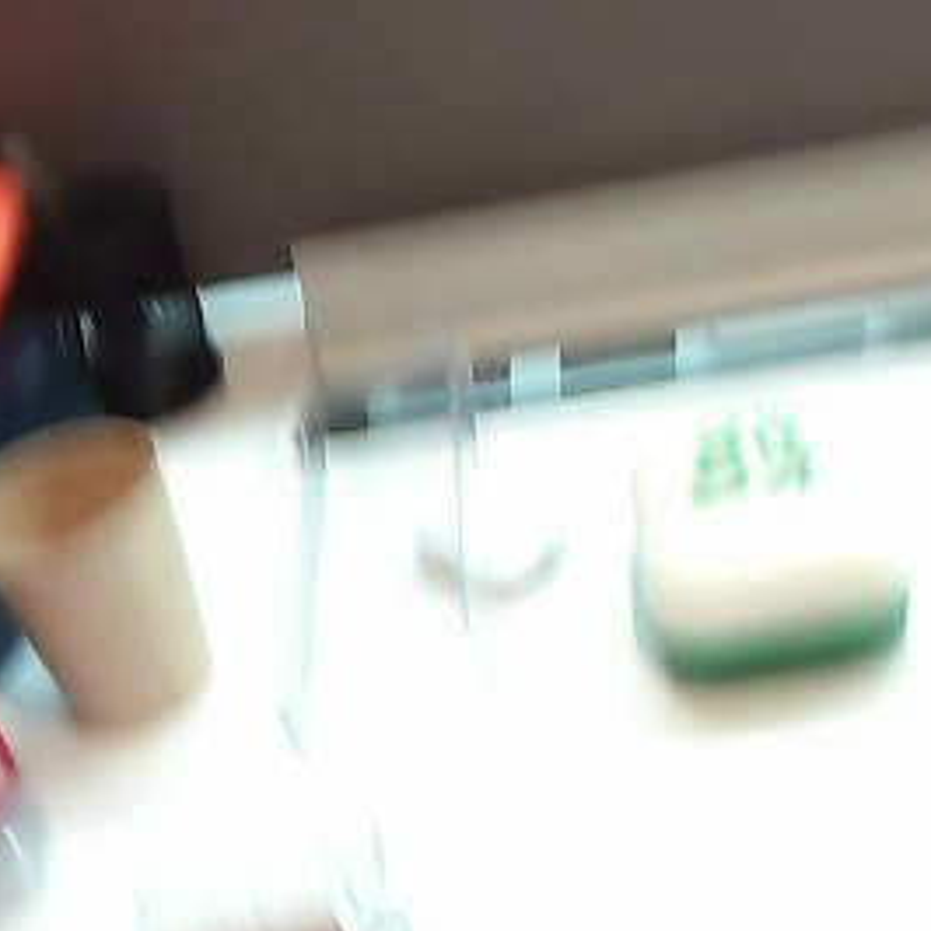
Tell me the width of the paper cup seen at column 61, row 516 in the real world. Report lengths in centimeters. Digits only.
5.9
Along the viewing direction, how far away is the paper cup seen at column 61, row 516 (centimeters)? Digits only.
56.6
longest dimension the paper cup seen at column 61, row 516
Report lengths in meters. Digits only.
0.106
